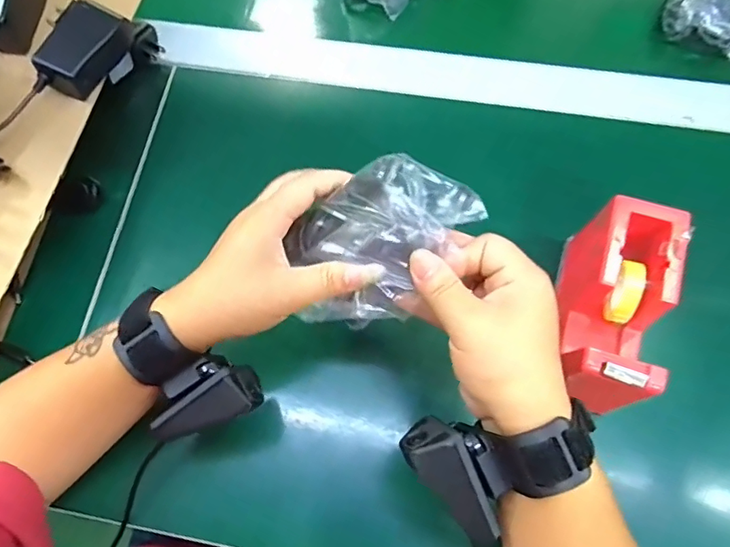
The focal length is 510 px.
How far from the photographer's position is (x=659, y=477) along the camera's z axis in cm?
87.0

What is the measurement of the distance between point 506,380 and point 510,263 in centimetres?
6.2

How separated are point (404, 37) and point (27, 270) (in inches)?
17.29

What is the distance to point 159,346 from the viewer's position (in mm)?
273

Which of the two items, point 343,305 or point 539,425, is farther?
point 343,305

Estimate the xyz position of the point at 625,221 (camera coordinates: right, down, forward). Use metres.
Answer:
(0.166, -0.031, 0.354)

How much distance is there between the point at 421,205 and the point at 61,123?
11.50 inches

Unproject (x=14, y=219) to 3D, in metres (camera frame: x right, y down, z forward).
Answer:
(-0.251, -0.038, 0.344)

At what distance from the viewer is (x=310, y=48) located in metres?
0.50

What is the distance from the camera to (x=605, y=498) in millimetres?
277

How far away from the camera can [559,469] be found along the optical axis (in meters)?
0.25

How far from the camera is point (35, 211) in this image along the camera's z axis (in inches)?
13.71

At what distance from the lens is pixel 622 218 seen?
354 mm

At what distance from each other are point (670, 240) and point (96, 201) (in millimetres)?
435

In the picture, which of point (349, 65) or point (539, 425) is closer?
point (539, 425)

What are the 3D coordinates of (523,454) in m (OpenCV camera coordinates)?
(0.076, 0.090, 0.253)

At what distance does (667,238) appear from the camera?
351 mm

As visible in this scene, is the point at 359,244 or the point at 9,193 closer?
the point at 359,244

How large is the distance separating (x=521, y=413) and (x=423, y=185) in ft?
0.42

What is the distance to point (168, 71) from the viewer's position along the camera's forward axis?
48.4 centimetres

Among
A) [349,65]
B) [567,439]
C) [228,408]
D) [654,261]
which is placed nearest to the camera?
[567,439]

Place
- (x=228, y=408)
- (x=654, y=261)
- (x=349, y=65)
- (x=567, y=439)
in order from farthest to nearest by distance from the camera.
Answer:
(x=349, y=65) > (x=654, y=261) > (x=228, y=408) > (x=567, y=439)

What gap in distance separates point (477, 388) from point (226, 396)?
0.462ft
